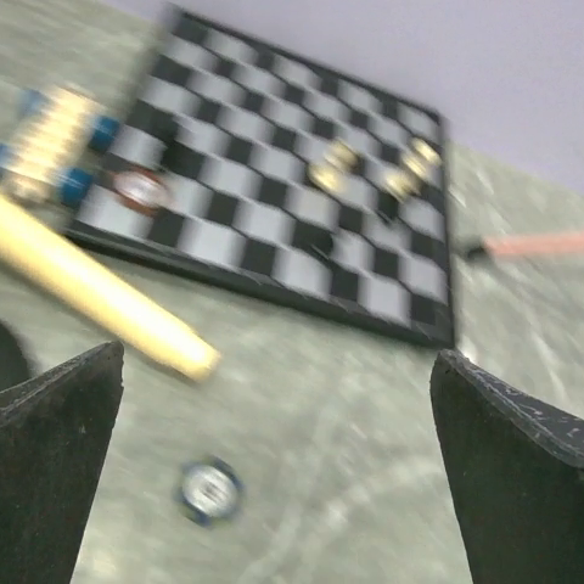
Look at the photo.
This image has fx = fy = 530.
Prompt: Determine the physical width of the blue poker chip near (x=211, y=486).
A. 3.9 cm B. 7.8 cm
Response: A

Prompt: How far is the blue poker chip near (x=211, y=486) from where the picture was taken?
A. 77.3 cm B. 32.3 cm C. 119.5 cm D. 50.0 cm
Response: B

